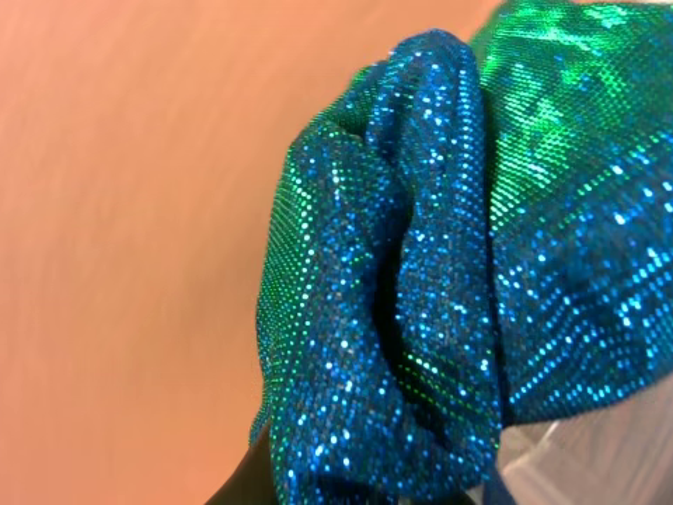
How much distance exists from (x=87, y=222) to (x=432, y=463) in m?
0.321

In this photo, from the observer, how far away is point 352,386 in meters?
0.065

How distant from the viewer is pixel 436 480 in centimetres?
6.0

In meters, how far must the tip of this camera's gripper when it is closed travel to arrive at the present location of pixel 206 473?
0.502

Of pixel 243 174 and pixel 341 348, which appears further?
pixel 243 174

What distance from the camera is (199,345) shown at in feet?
1.396

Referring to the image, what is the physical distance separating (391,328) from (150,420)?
431 mm

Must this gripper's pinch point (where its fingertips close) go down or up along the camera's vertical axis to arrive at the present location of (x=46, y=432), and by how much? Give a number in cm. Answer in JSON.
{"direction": "down", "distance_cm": 11.5}

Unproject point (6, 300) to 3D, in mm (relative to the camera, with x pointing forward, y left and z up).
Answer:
(312, 226, -33)

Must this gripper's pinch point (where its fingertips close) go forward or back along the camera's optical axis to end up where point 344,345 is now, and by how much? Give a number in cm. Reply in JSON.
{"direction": "back", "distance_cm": 2.6}

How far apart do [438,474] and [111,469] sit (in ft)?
1.550

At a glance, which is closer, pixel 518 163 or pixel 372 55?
pixel 518 163

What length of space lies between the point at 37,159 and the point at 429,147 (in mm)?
290

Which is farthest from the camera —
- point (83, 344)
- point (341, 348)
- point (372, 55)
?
point (372, 55)

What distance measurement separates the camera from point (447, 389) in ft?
0.220

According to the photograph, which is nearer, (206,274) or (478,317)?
(478,317)

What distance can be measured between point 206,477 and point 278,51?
46.3 cm

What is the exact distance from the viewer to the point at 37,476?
0.391 meters

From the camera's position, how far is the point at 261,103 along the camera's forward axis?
1.150 ft

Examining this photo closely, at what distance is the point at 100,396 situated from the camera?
1.274ft

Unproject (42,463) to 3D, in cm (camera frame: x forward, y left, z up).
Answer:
(38.8, 25.1, -18.0)

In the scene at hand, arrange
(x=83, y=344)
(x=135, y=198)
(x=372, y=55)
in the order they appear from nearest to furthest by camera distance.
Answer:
(x=135, y=198) → (x=83, y=344) → (x=372, y=55)

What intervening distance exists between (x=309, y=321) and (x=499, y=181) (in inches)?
1.64

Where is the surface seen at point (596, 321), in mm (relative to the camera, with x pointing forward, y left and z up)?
(76, -44, -12)

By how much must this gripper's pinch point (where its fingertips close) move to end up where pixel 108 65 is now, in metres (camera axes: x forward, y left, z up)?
(0.189, 0.142, 0.150)

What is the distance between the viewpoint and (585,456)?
0.371 m

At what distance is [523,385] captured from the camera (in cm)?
7.4
